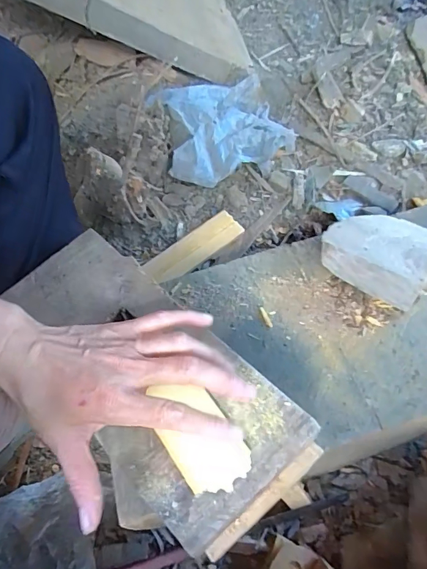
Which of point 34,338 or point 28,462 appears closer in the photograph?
point 34,338

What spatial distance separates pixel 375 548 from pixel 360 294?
0.257 metres

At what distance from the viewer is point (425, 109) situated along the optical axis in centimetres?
78.4

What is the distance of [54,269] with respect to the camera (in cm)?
41.7

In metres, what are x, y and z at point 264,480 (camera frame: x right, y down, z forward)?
(0.036, 0.140, 0.302)

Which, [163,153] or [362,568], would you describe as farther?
[163,153]

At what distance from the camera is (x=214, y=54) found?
77.1 centimetres

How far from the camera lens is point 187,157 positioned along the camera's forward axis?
66.0cm

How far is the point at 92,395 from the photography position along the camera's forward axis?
270 millimetres

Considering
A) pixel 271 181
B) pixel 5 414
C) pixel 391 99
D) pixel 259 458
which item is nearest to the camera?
pixel 259 458

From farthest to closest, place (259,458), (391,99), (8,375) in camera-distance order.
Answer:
1. (391,99)
2. (259,458)
3. (8,375)

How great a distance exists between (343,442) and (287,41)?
830 mm

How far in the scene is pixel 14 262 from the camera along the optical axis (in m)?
0.398

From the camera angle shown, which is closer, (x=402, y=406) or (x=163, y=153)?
(x=402, y=406)

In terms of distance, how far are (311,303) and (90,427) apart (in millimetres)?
279

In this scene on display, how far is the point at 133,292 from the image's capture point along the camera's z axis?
0.397 m

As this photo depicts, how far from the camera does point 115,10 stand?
0.664 metres

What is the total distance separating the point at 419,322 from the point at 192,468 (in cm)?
29.0

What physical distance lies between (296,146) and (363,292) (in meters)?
0.374

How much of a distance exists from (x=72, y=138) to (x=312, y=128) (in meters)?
0.431

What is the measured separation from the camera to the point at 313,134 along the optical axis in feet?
2.487

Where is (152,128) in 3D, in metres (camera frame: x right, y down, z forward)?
(-0.090, -0.229, 0.616)

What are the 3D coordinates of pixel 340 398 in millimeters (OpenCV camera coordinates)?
(124, 111, 415)
